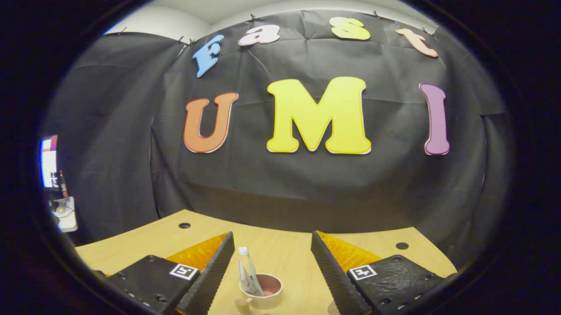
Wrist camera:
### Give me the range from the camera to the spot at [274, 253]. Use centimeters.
Roughly 42.6 centimeters.

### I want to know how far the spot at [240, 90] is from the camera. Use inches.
Roughly 25.0 inches.

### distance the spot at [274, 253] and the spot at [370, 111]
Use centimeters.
Roughly 62.7 centimeters.

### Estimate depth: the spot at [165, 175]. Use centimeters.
Roughly 72.7 centimeters.

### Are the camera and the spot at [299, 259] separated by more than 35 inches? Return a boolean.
False

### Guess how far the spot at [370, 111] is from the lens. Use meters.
Roughly 0.458 meters.

